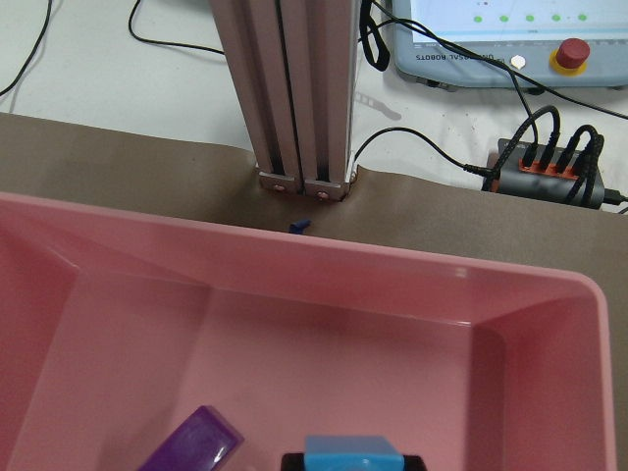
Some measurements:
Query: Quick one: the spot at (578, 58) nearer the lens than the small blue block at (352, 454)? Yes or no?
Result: no
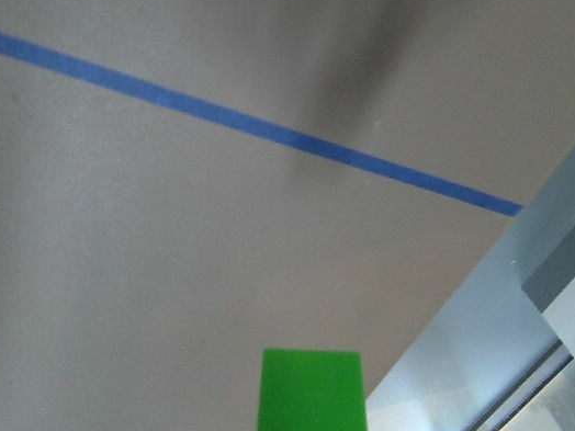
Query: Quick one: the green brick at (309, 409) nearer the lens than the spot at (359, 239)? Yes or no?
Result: yes
